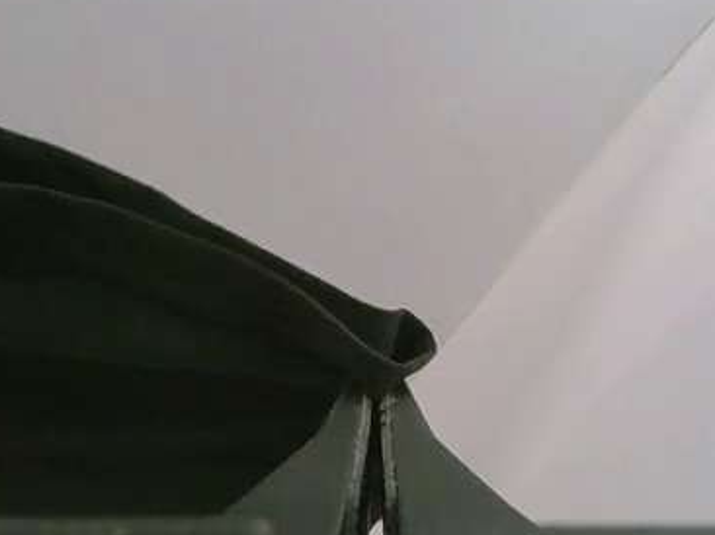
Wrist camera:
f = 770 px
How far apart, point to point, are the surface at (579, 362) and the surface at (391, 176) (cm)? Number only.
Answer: 24.9
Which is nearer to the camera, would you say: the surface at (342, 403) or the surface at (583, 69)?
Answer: surface at (342, 403)
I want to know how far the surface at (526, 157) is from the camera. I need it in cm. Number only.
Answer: 71.8
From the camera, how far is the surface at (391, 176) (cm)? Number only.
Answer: 73.1
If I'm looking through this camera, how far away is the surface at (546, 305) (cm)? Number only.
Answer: 69.1
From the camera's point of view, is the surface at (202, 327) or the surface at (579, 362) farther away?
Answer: surface at (579, 362)
